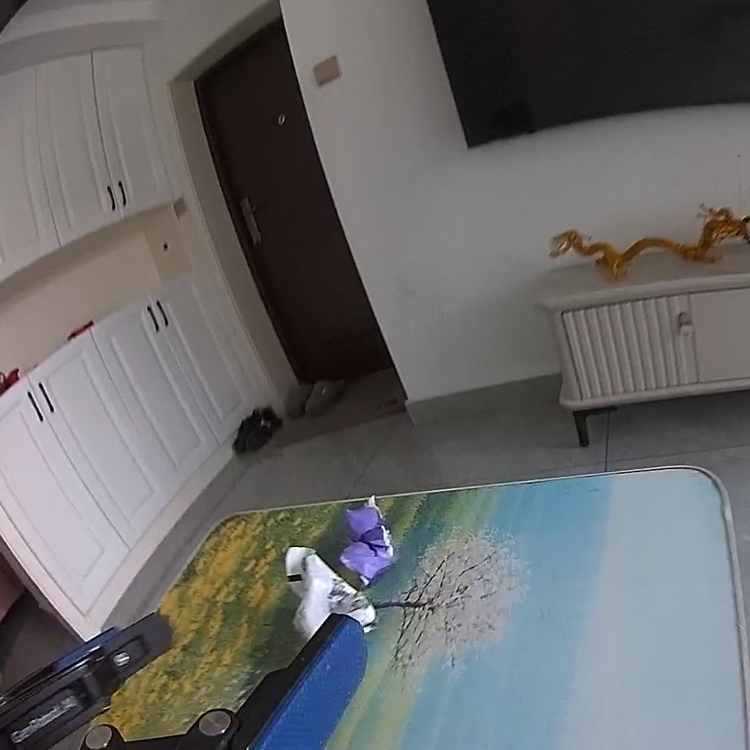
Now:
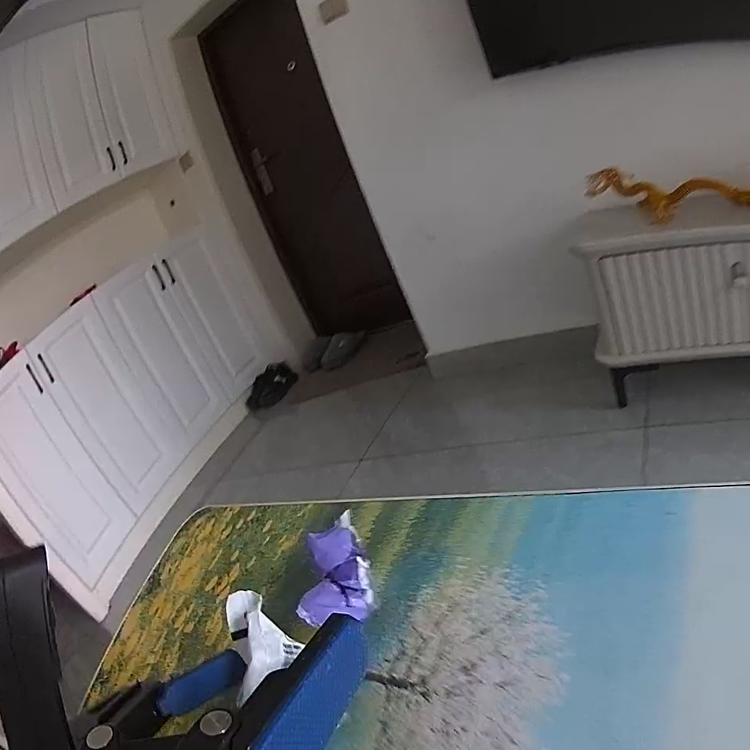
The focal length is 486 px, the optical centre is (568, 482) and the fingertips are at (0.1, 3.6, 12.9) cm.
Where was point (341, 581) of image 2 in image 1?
[371, 541]
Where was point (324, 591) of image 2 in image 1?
[358, 547]
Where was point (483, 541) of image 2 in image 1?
[471, 515]
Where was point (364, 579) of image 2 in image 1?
[387, 540]
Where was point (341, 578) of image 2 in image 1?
[371, 538]
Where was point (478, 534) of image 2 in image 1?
[467, 512]
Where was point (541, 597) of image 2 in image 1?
[510, 544]
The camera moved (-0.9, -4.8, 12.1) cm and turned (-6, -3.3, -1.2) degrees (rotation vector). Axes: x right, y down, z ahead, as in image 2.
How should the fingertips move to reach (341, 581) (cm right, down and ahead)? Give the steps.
Same point in image 1: (371, 541)
Lens distortion: significant, but it mostly cancels in the depth
Without the rotation = (371, 541) rotated by (6, 3.3, 1.2) degrees = (403, 485)
Disparity in y = 485 − 581 = -96 px
Pixels from centre = 485 − 482 = 3 px
Depth = (focal length × move down − pixels from centre × move ahead) / disparity = (486 × (-4.8) − 3 × 12.1) / (-96) = (-2332.8 − 36.3) / (-96) = -2369.1 / (-96) = 24.7 cm
Right of the camera ≈ -12.7 cm
Down from the camera ≈ 5.5 cm
From the fingertips = (right, down, depth) − fingertips = (-12.7, 5.5, 24.7) − (0.1, 3.6, 12.9) = (-12.8, 1.9, 11.8) cm
Is that point where the fingertips would close? no
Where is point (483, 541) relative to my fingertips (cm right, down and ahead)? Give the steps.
Same point in image 1: (471, 515)
Lens distortion: small
Without the rotation = (471, 515) rotated by (6, 3.3, 1.2) degrees = (500, 462)
Disparity in y = 462 − 541 = -79 px
Pixels from centre = 462 − 482 = -20 px
Depth = (focal length × move down − pixels from centre × move ahead) / disparity = (486 × (-4.8) − (-20) × 12.1) / (-79) = (-2332.8 − (-242)) / (-79) = -2090.8 / (-79) = 26.5 cm
Right of the camera = (x − centre x) × depth / focal length = (483 − 568) × 26.5 / 486 = -4.6 cm
Down from the camera = (y − centre y) × depth / focal length = (541 − 482) × 26.5 / 486 = 3.2 cm
From the fingertips = (right, down, depth) − fingertips = (-4.6, 3.2, 26.5) − (0.1, 3.6, 12.9) = (-4.7, -0.4, 13.6) cm
Is that point where the fingertips would close? no
